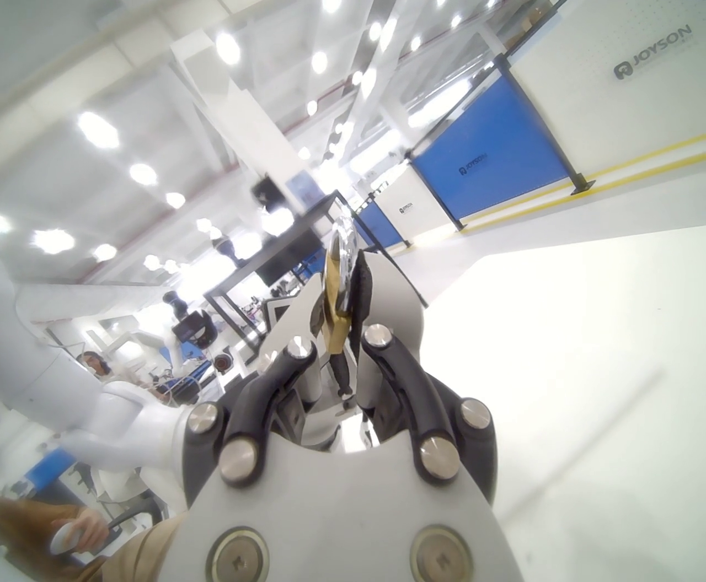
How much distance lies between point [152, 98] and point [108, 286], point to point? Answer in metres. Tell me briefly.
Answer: I'd say 3.2m.
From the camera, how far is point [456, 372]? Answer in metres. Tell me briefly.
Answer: Depth: 0.4m.
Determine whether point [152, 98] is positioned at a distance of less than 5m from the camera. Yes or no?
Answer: yes
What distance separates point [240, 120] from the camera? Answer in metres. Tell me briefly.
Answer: Roughly 2.1m from the viewpoint.
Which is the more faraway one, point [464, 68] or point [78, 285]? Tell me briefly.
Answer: Point [464, 68] is further away.
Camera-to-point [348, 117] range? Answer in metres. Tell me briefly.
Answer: 4.3m or so.
